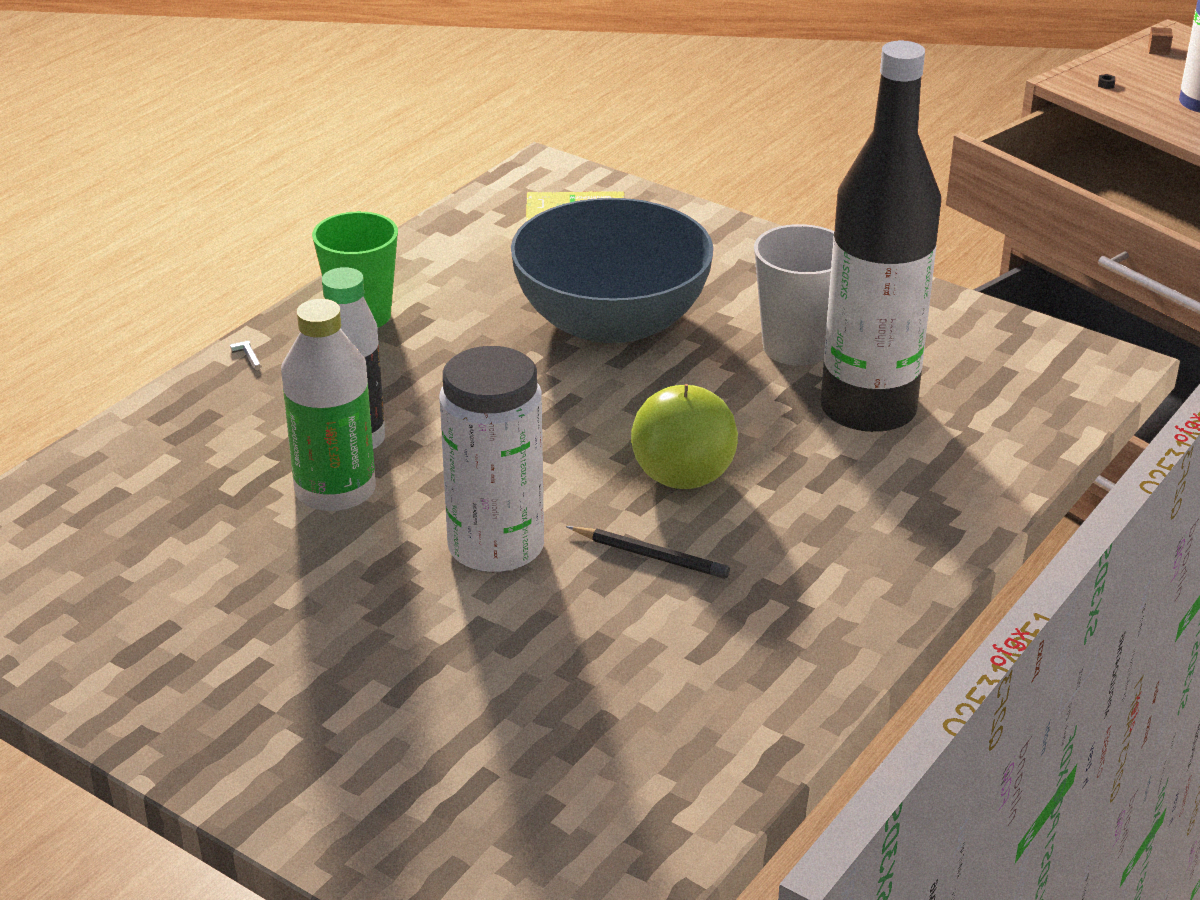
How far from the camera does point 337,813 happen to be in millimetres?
1225

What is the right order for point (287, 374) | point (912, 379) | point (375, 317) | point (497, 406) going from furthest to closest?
point (375, 317) > point (912, 379) > point (287, 374) > point (497, 406)

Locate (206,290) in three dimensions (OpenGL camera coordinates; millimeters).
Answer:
(-607, 246, -3102)

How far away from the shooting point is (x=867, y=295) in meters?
1.482

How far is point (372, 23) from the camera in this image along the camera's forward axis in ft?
12.806

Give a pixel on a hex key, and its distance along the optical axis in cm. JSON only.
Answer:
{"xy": [248, 352], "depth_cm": 162.9}

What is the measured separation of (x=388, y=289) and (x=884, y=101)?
45.8cm

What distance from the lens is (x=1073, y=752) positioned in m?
1.182

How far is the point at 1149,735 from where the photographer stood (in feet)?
4.426

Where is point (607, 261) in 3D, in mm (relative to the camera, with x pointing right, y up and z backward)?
(6, 161, -1719)

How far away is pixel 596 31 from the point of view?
12.714 feet

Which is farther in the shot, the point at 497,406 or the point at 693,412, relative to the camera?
the point at 693,412

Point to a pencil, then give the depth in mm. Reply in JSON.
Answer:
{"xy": [654, 551], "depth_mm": 1419}

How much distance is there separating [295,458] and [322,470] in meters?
0.024

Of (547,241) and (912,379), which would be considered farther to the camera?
(547,241)

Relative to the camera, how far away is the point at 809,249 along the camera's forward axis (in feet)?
5.350

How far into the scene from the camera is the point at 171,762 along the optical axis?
1260 mm

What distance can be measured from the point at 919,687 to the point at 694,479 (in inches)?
39.50

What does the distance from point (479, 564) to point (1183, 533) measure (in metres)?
0.475
